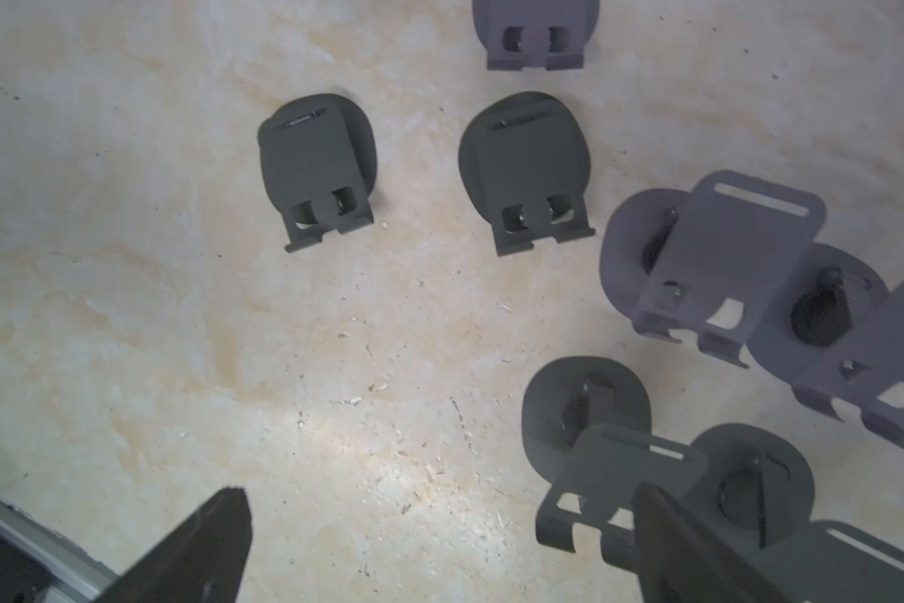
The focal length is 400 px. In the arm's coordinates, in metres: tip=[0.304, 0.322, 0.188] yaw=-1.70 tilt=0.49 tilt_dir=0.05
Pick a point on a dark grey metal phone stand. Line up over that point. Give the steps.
Dark grey metal phone stand: at (741, 465)
Going straight down, the gripper lands at: (468, 355)
Error right in the image ≈ 0.173 m
Error up in the image ≈ -0.059 m
Image right, in the arm's axes = (cos(yaw), sin(yaw)) = (cos(-1.70), sin(-1.70)) = (-0.129, -0.992)
Image up, in the arm's axes = (-sin(yaw), cos(yaw)) = (0.992, -0.129)
Move = error right × image right + error up × image up = 0.173 × (-0.129, -0.992) + (-0.059) × (0.992, -0.129) = (-0.081, -0.164) m
New position = tip + move = (0.304, 0.322) + (-0.081, -0.164) = (0.223, 0.158) m
Distance to move = √((-0.081)² + (-0.164)²) = 0.183 m
Lined up before moving (within 0.02 m)? 0.183 ≥ 0.02, so no
